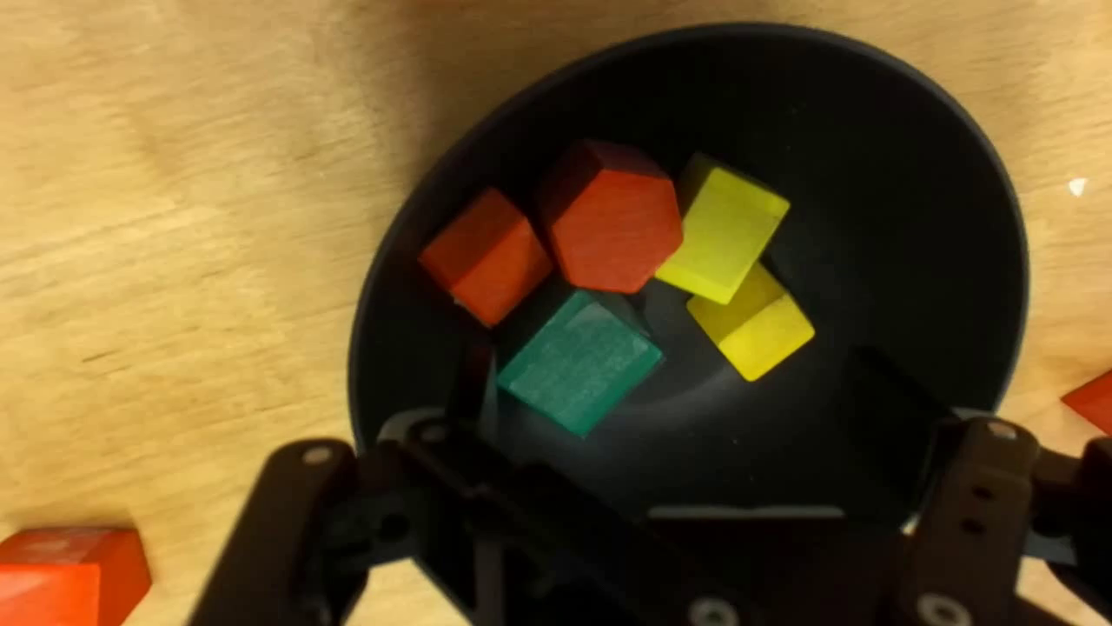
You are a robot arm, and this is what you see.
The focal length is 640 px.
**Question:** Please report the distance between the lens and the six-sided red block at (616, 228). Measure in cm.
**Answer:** 17.1 centimetres

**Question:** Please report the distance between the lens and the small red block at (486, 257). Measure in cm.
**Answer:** 16.8 centimetres

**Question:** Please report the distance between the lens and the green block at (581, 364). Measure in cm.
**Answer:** 19.2 centimetres

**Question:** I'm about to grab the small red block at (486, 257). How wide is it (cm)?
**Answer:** 2.9 centimetres

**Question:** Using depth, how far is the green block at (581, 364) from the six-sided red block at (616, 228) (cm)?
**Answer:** 4.4 centimetres

